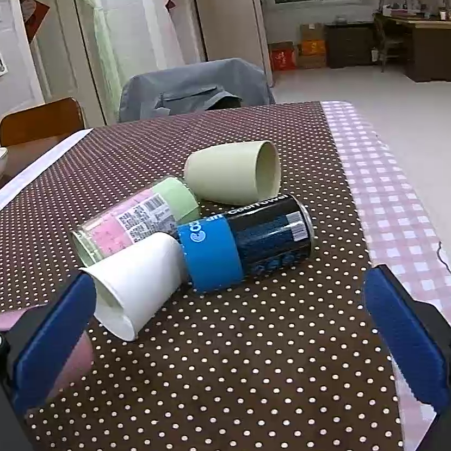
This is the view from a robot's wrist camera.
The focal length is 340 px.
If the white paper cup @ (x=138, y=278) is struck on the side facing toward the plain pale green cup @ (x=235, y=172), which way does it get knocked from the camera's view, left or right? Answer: left
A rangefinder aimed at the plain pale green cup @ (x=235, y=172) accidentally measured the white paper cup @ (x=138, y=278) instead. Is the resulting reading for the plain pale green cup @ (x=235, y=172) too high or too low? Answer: too low
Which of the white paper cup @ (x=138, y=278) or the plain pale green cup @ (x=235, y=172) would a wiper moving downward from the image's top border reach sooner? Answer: the plain pale green cup
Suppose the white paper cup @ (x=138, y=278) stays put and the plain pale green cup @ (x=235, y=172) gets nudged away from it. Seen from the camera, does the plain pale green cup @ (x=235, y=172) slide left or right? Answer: right
